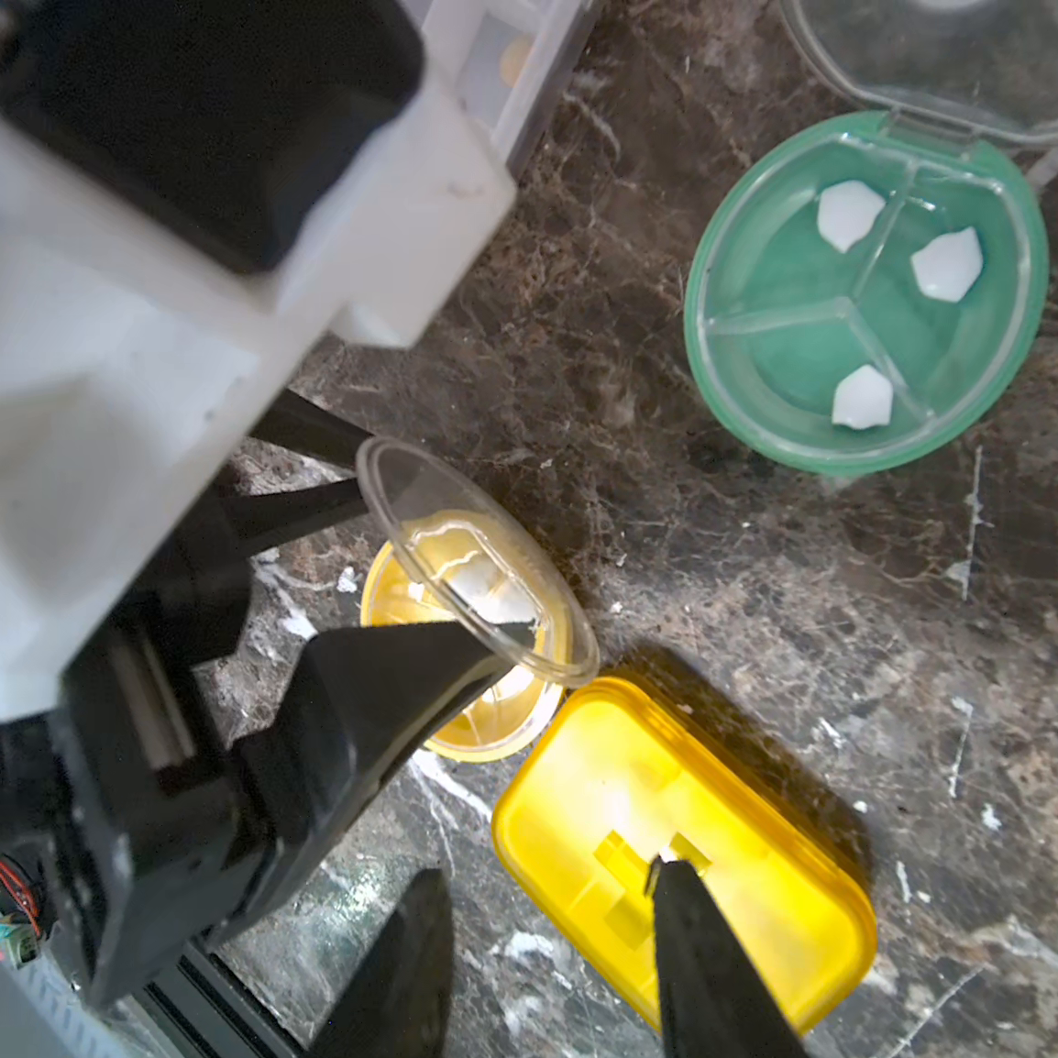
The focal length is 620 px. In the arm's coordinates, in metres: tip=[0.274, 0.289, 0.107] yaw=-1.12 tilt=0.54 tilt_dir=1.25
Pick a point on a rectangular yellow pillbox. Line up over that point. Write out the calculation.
Rectangular yellow pillbox: pixel (751, 810)
Where the gripper would land: (676, 712)
Gap right in the image ≈ 0.021 m
Gap up in the image ≈ -0.020 m
Image right, in the arm's axes = (cos(yaw), sin(yaw)) = (cos(-1.12), sin(-1.12)) = (0.436, -0.900)
Image up, in the arm's axes = (-sin(yaw), cos(yaw)) = (0.900, 0.436)
Move = gap right × image right + gap up × image up = 0.021 × (0.436, -0.900) + (-0.020) × (0.900, 0.436) = (-0.009, -0.028) m
Target = tip + move = (0.274, 0.289) + (-0.009, -0.028) = (0.265, 0.261) m
Distance to move = √((-0.009)² + (-0.028)²) = 0.029 m
Lined up to begin with (within 0.02 m)? 0.029 ≥ 0.02, so no
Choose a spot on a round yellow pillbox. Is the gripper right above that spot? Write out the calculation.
Round yellow pillbox: pixel (485, 734)
Where the gripper would land: (676, 712)
Gap right in the image ≈ -0.061 m
Gap up in the image ≈ -0.015 m
Image right, in the arm's axes = (cos(yaw), sin(yaw)) = (cos(-1.12), sin(-1.12)) = (0.436, -0.900)
Image up, in the arm's axes = (-sin(yaw), cos(yaw)) = (0.900, 0.436)
Move = gap right × image right + gap up × image up = -0.061 × (0.436, -0.900) + (-0.015) × (0.900, 0.436) = (-0.040, 0.048) m
Target = tip + move = (0.274, 0.289) + (-0.040, 0.048) = (0.234, 0.337) m
Distance to move = √((-0.040)² + 0.048²) = 0.062 m
Lined up (within 0.02 m)? 0.062 ≥ 0.02, so no
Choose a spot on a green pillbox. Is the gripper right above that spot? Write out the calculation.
Green pillbox: pixel (865, 296)
Where the gripper would land: (676, 712)
Gap right in the image ≈ 0.043 m
Gap up in the image ≈ 0.103 m
Image right, in the arm's axes = (cos(yaw), sin(yaw)) = (cos(-1.12), sin(-1.12)) = (0.436, -0.900)
Image up, in the arm's axes = (-sin(yaw), cos(yaw)) = (0.900, 0.436)
Move = gap right × image right + gap up × image up = 0.043 × (0.436, -0.900) + 0.103 × (0.900, 0.436) = (0.111, 0.006) m
Target = tip + move = (0.274, 0.289) + (0.111, 0.006) = (0.385, 0.295) m
Distance to move = √(0.111² + 0.006²) = 0.111 m
Lined up (within 0.02 m)? 0.111 ≥ 0.02, so no
